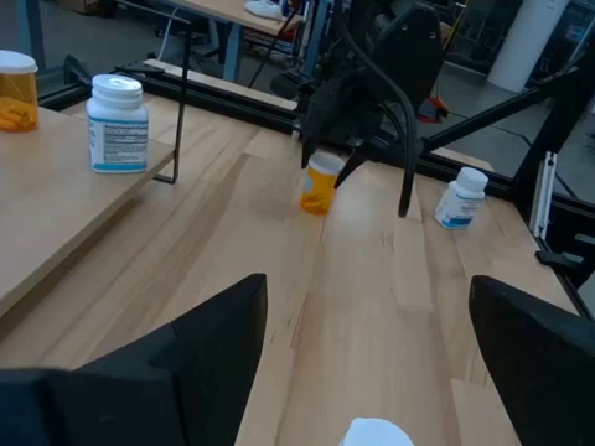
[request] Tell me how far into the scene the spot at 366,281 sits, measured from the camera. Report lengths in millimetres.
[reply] about 427 millimetres
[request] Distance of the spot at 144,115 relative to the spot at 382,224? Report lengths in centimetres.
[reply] about 30.9 centimetres
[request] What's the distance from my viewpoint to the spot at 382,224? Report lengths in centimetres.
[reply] about 53.0 centimetres
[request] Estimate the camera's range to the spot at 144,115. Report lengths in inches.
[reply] about 15.4 inches
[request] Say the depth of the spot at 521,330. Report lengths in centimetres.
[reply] about 7.8 centimetres
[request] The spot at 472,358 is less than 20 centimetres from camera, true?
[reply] no
